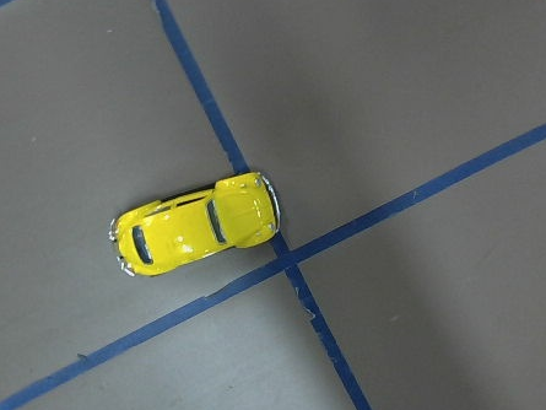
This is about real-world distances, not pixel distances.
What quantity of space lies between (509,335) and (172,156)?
0.275m

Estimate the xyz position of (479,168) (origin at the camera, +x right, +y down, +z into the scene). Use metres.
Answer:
(0.144, -0.025, 0.398)

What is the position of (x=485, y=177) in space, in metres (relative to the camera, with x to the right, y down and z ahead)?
(0.148, -0.019, 0.399)

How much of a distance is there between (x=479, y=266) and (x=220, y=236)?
18.8 centimetres

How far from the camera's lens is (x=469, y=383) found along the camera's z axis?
41.4 centimetres

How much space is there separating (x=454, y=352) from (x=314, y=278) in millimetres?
119

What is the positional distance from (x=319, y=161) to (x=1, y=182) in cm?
21.4

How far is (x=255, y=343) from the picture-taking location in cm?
40.4

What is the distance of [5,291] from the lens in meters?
0.392

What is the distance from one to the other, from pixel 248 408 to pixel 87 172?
20.2 cm

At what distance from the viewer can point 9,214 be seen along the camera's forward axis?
15.23 inches

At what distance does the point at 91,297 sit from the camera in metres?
0.396

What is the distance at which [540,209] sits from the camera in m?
0.403

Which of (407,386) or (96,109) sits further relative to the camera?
(407,386)

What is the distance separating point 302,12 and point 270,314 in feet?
0.677

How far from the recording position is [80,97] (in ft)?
1.252

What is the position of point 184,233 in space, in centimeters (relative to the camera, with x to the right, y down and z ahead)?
(-5.5, 1.8, 35.5)

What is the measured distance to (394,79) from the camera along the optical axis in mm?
389

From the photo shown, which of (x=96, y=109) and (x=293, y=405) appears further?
(x=293, y=405)

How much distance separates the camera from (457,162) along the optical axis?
0.397 meters

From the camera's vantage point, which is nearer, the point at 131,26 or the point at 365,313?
the point at 131,26
